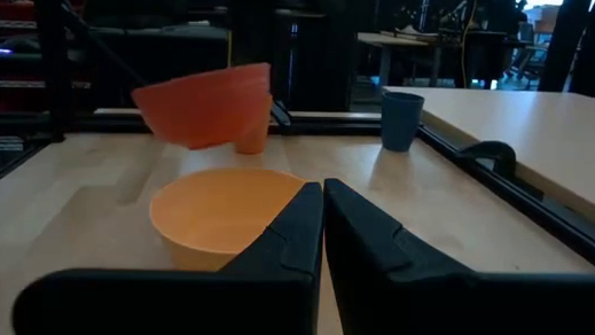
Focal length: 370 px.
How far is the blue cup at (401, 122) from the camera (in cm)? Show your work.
True size ≈ 6.8 cm
Endpoints: (382, 122), (419, 122)
Apparent size = 419 - 382 = 37 px
Distance = focal length × true size / apparent size = 370 × 6.8 / 37 = 68.0 cm
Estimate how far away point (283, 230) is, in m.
0.07
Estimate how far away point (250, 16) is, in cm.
40.7
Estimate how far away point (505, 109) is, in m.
1.08
